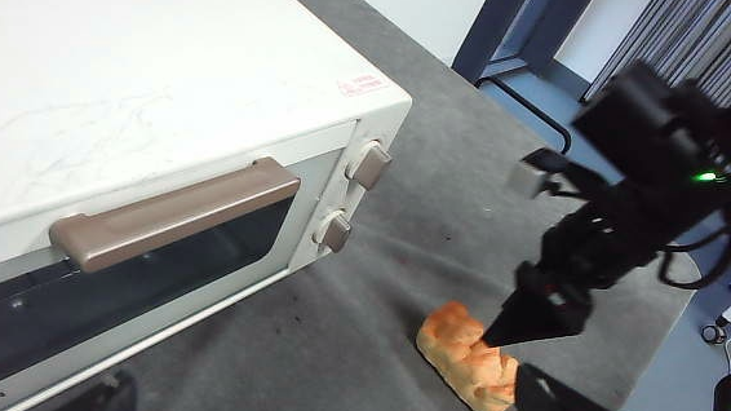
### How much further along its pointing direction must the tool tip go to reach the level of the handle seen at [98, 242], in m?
Close to 0.137 m.

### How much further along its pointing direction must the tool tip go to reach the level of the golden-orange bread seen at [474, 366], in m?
Close to 0.329 m.

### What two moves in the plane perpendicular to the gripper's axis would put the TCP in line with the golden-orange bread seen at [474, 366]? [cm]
It's 12.5 cm right and 20.3 cm down in the gripper's frame.

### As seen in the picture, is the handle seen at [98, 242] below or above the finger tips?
The handle seen at [98, 242] appears above the finger tips in the picture.

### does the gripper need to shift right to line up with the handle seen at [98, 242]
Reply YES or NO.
NO

